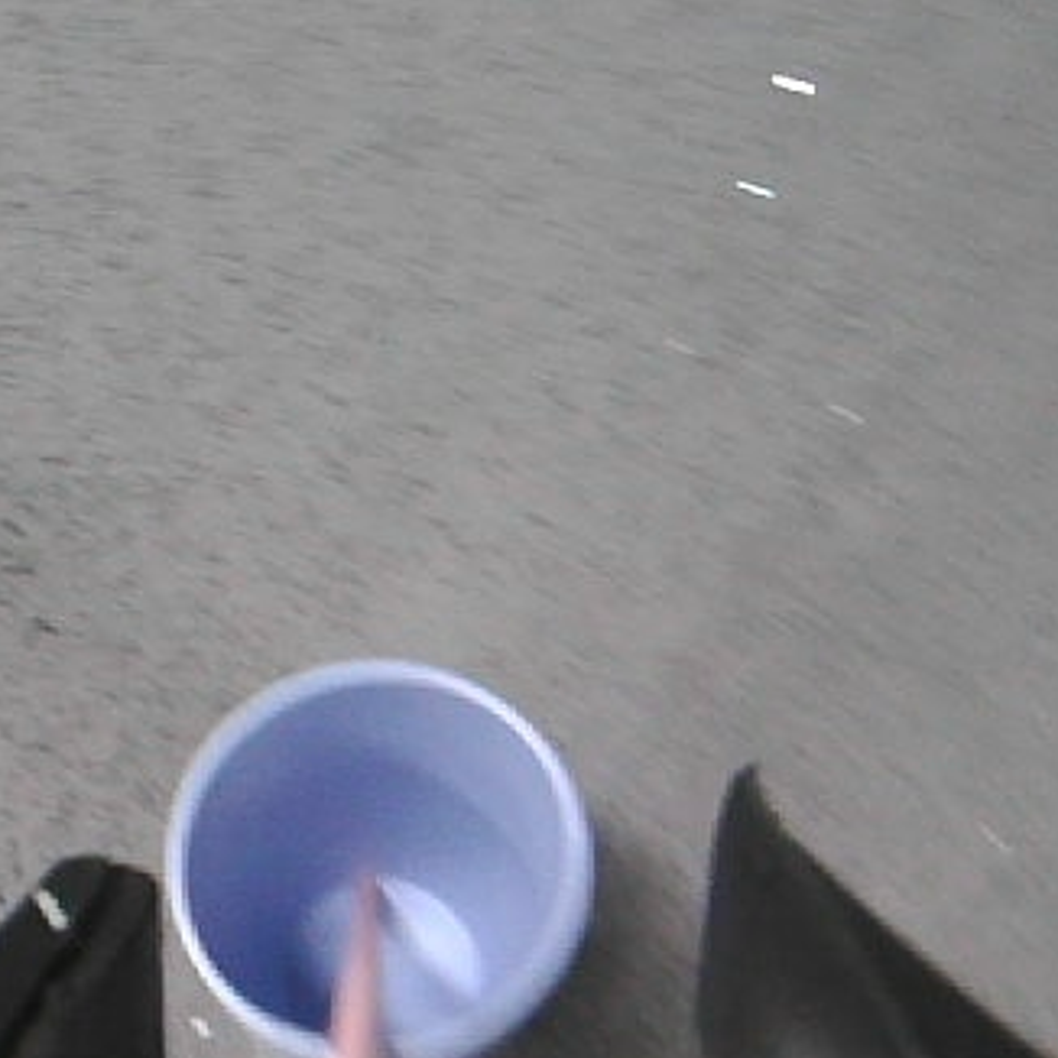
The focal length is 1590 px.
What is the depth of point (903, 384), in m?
0.484
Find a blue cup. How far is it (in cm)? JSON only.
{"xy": [384, 770], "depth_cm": 35.5}
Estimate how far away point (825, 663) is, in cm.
44.0
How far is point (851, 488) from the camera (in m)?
0.467
